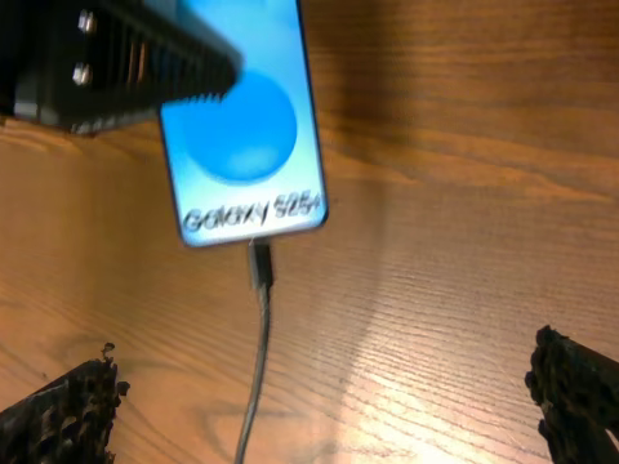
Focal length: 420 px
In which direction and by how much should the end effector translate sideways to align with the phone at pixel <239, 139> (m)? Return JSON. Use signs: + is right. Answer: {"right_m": -0.032}
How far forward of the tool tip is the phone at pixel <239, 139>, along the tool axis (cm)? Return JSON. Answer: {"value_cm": 12.5}
